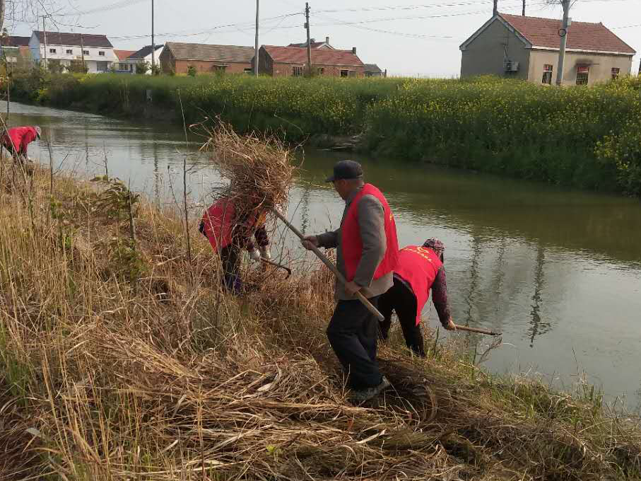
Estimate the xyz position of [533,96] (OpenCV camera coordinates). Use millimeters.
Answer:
(6239, -4218, 19416)

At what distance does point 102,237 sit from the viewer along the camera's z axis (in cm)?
548

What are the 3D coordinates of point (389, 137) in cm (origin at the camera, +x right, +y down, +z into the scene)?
(234, -347, 2235)

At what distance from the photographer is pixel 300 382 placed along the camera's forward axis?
3.49 metres

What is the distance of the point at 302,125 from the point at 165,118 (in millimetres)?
11019

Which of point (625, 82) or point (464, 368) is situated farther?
point (625, 82)

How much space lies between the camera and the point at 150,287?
4561mm

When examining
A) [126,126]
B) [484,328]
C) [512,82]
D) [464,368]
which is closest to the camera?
[464,368]

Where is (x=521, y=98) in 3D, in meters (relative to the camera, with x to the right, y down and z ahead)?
(5.93, -4.19, 19.56)

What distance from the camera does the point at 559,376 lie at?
579 centimetres

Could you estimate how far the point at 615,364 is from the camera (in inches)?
242

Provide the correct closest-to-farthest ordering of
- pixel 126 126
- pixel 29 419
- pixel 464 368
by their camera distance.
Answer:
1. pixel 29 419
2. pixel 464 368
3. pixel 126 126

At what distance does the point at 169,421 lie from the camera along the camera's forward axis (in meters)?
2.99

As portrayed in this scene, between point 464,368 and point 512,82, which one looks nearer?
point 464,368

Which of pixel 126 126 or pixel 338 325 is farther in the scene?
pixel 126 126

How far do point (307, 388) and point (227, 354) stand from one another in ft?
1.53

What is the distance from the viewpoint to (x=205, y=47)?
65.7 m

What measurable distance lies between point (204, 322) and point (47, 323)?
90 cm

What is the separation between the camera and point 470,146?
785 inches

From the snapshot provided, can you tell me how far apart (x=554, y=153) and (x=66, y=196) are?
13834 millimetres

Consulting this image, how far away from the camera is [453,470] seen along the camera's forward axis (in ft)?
10.4

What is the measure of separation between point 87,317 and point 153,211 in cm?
456

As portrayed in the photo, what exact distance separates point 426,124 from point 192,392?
19.3 m
